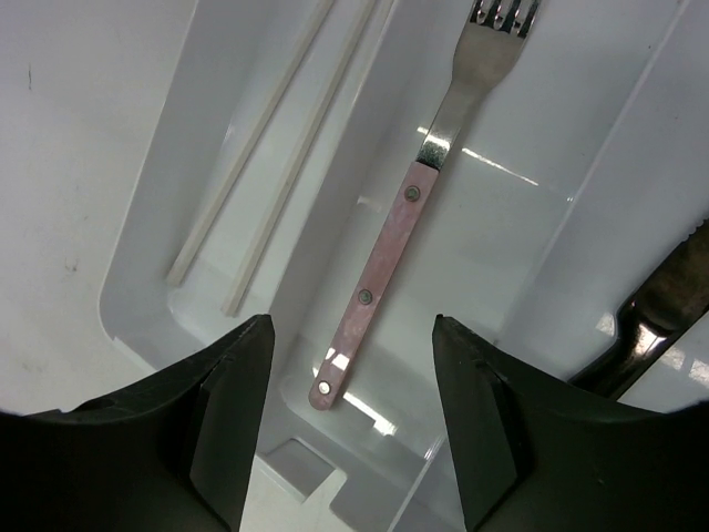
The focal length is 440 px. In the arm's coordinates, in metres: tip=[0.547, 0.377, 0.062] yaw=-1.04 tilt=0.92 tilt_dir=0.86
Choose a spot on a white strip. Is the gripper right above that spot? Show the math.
White strip: pixel (188, 252)
Going straight down, the gripper lands at: (391, 312)
Gap right in the image ≈ -0.113 m
Gap up in the image ≈ 0.027 m
Image right, in the arm's axes = (cos(yaw), sin(yaw)) = (cos(-1.04), sin(-1.04)) = (0.506, -0.862)
Image up, in the arm's axes = (-sin(yaw), cos(yaw)) = (0.862, 0.506)
Move = gap right × image right + gap up × image up = -0.113 × (0.506, -0.862) + 0.027 × (0.862, 0.506) = (-0.034, 0.111) m
Target = tip + move = (0.547, 0.377) + (-0.034, 0.111) = (0.513, 0.488) m
Distance to move = √((-0.034)² + 0.111²) = 0.116 m
Lined up (within 0.02 m)? 0.116 ≥ 0.02, so no
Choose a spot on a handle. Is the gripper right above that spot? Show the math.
Handle: pixel (412, 196)
Going straight down, the gripper lands at: (391, 312)
Gap right in the image ≈ 0.012 m
Gap up in the image ≈ 0.048 m
Image right, in the arm's axes = (cos(yaw), sin(yaw)) = (cos(-1.04), sin(-1.04)) = (0.506, -0.862)
Image up, in the arm's axes = (-sin(yaw), cos(yaw)) = (0.862, 0.506)
Move = gap right × image right + gap up × image up = 0.012 × (0.506, -0.862) + 0.048 × (0.862, 0.506) = (0.047, 0.014) m
Target = tip + move = (0.547, 0.377) + (0.047, 0.014) = (0.594, 0.391) m
Distance to move = √(0.047² + 0.014²) = 0.049 m
Lined up (within 0.02 m)? 0.049 ≥ 0.02, so no
